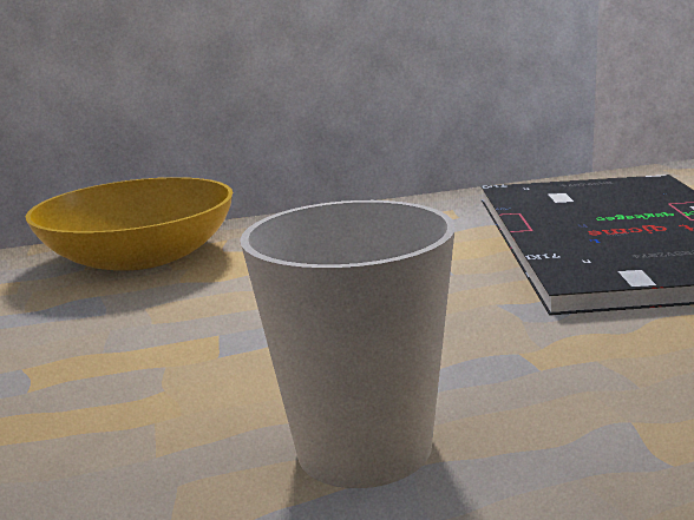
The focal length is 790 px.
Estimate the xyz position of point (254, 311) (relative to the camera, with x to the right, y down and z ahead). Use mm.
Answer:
(-56, 32, 488)

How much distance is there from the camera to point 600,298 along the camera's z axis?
0.45m

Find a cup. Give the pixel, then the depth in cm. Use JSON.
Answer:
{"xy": [354, 331], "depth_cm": 28.0}

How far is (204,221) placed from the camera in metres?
0.55

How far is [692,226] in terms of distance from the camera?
1.767 feet

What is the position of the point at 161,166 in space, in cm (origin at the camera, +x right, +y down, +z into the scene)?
(-19.6, -9.9, 86.3)

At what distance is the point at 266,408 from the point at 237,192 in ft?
1.77

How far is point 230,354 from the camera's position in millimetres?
436

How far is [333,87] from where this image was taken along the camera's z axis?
2.884 ft

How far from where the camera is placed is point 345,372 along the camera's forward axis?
0.29 metres

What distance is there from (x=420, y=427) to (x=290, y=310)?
75 mm

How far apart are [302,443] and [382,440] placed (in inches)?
1.35

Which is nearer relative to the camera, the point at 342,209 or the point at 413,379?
the point at 413,379

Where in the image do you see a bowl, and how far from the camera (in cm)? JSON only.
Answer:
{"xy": [130, 212], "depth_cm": 64.7}

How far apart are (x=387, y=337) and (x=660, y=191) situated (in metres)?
0.43

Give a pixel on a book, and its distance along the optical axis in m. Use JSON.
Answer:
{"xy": [640, 247], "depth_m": 0.508}

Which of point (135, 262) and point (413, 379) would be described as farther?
point (135, 262)

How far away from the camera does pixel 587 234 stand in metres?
0.54

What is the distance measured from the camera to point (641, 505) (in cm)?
28.7

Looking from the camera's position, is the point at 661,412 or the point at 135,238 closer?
the point at 661,412
